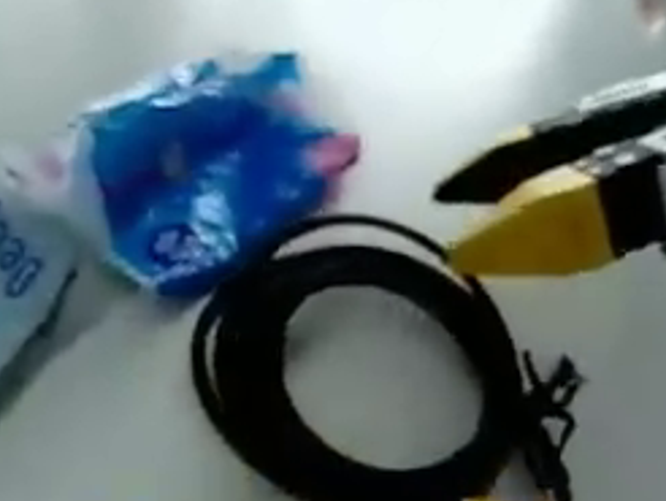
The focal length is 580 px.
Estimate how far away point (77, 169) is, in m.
0.174
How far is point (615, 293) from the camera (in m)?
0.255
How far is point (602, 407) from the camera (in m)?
0.201
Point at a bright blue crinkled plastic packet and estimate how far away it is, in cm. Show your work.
Location: (209, 158)
Opposite edges: (135, 87), (255, 248)
Span in the image = √((255 − 135)² + (248 − 87)²) = 201 px
Physical span ≈ 7.3 cm
Distance = focal length × physical span ÷ span in the image = 580 × 7.3 ÷ 201 = 21.1 cm
